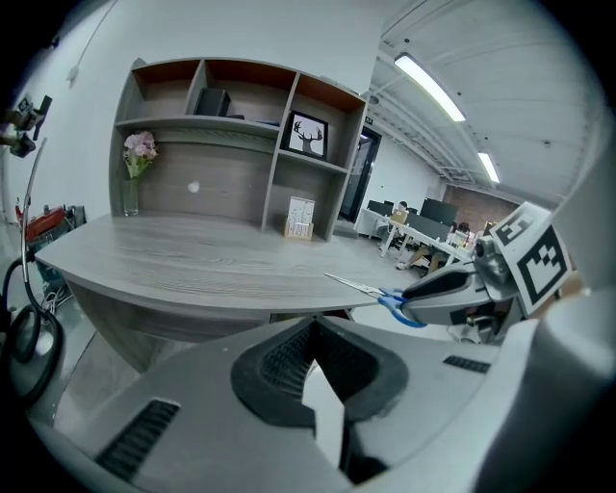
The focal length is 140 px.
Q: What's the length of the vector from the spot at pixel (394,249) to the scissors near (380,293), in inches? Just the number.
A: 140.9
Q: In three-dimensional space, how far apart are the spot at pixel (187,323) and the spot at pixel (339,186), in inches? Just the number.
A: 31.2
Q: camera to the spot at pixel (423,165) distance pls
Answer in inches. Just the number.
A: 127.6
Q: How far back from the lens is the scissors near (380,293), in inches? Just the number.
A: 7.2
